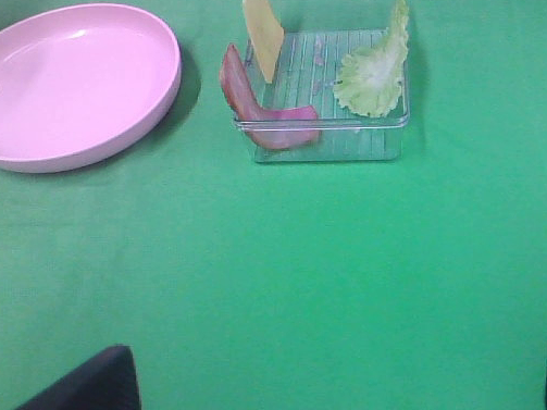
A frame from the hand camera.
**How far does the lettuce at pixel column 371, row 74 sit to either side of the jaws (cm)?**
Right: 4.2 cm

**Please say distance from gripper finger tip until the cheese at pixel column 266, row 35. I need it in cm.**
43.5 cm

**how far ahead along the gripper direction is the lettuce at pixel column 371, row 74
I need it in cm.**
40.8 cm

